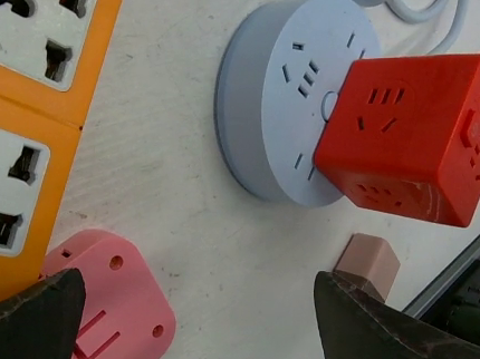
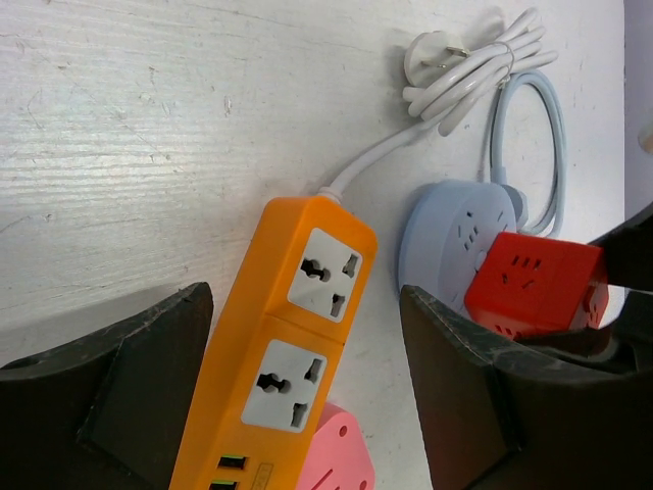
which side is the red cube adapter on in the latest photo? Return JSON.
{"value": "right"}

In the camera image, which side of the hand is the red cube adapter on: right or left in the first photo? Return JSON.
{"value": "right"}

